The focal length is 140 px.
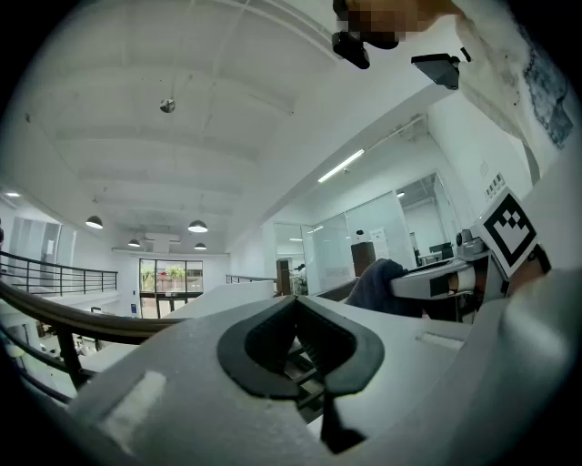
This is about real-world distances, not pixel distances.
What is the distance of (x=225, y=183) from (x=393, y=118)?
152.64 inches

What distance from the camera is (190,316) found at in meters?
1.247

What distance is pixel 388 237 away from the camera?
2.394 meters

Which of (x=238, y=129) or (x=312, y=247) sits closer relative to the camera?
(x=238, y=129)

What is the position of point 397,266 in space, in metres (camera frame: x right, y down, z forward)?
(0.138, 0.050, 0.153)

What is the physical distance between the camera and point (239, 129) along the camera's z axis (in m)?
2.220

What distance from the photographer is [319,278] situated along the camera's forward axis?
3793 millimetres

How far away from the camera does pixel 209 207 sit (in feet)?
14.447

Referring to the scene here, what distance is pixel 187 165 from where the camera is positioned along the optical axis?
2622 millimetres

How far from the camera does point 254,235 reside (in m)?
3.576

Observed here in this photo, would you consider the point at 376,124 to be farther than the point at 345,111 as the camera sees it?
No

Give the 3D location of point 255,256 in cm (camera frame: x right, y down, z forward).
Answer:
(-100.8, 72.9, 348.7)

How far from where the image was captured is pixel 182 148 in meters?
2.184

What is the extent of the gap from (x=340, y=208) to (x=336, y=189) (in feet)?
1.755

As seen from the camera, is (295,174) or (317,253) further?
(317,253)

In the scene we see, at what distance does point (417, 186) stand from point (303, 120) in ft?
7.770

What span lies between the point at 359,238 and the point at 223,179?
3673mm
